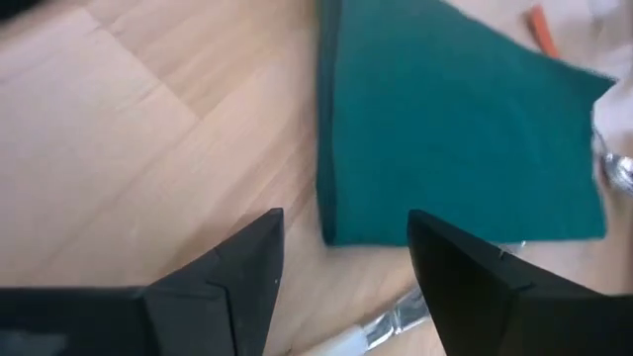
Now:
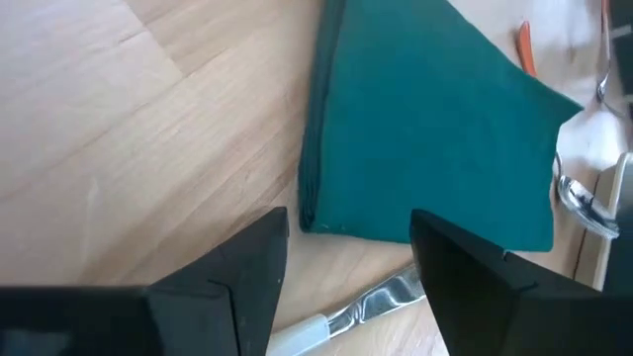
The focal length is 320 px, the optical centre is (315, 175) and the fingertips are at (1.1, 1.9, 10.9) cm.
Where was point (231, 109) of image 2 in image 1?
[244, 142]
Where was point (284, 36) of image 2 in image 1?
[283, 70]
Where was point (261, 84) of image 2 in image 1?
[269, 115]
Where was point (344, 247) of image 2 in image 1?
[372, 257]
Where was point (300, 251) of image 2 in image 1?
[330, 265]
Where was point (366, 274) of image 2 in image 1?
[397, 283]
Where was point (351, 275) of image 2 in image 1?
[382, 285]
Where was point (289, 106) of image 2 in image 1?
[296, 132]
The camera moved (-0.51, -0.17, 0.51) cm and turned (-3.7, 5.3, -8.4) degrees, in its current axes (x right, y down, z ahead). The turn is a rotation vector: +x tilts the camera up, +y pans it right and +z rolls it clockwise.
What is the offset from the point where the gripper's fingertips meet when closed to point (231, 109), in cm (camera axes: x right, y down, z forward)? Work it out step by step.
In image 1: (244, 142)
Lens distortion: small
With the camera's turn undone = (244, 142) rotated by (3.7, -5.3, 8.4) degrees = (219, 107)
Shift in x = 219 − 231 = -12 px
Pixels from centre = 219 − 315 = -96 px
Depth = (focal length × move right − pixels from centre × move ahead) / shift = (320 × (-0.51) − (-96) × 0.51) / (-12) = (-163.2 − (-48.96)) / (-12) = -114.24 / (-12) = 9.5 cm
Right of the camera = (x − centre x) × depth / focal length = (231 − 315) × 9.5 / 320 = -2.5 cm
Down from the camera = (y − centre y) × depth / focal length = (109 − 175) × 9.5 / 320 = -2.0 cm
From the fingertips = (right, down, depth) − fingertips = (-2.5, -2.0, 9.5) − (1.1, 1.9, 10.9) = (-3.6, -3.9, -1.4) cm
Between the fingers? no
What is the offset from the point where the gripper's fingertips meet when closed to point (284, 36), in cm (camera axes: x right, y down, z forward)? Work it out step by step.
In image 1: (283, 70)
Lens distortion: small
With the camera's turn undone = (283, 70) rotated by (3.7, -5.3, 8.4) degrees = (270, 39)
Shift in x = 270 − 284 = -14 px
Pixels from centre = 270 − 315 = -45 px
Depth = (focal length × move right − pixels from centre × move ahead) / shift = (320 × (-0.51) − (-45) × 0.51) / (-14) = (-163.2 − (-22.95)) / (-14) = -140.25 / (-14) = 10.0 cm
Right of the camera = (x − centre x) × depth / focal length = (284 − 315) × 10.0 / 320 = -1.0 cm
Down from the camera = (y − centre y) × depth / focal length = (36 − 175) × 10.0 / 320 = -4.3 cm
From the fingertips = (right, down, depth) − fingertips = (-1.0, -4.3, 10.0) − (1.1, 1.9, 10.9) = (-2.1, -6.2, -0.9) cm
Between the fingers? no
